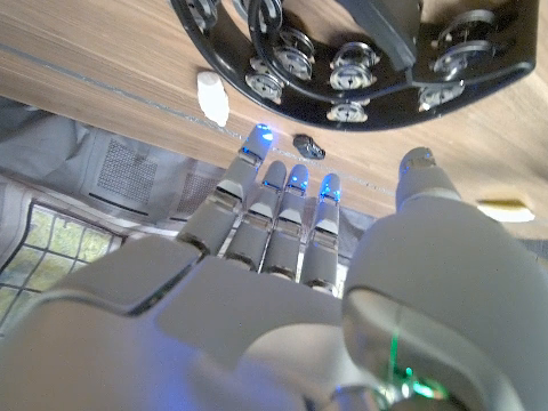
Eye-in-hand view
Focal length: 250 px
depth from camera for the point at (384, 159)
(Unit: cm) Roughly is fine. Roughly 42 centimetres.
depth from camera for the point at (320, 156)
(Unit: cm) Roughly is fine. Roughly 44 centimetres.
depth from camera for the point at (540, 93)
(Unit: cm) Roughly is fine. Roughly 21 centimetres.
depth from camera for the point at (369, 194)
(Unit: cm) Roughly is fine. Roughly 64 centimetres.
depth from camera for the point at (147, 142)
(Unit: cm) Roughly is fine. Roughly 65 centimetres.
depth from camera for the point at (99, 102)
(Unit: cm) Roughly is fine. Roughly 49 centimetres.
